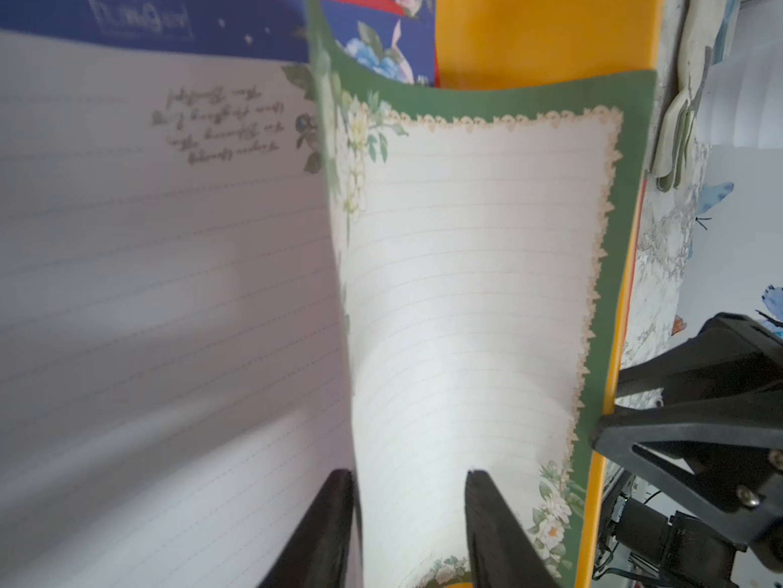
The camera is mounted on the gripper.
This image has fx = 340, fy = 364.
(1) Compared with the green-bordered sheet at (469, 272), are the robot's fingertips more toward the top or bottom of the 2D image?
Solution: bottom
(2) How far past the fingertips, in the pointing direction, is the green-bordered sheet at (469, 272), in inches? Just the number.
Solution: 1.9
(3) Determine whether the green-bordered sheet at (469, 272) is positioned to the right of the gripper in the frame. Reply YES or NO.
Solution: YES
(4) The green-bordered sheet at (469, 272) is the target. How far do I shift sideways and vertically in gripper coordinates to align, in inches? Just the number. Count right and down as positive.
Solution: 0.9, -1.5
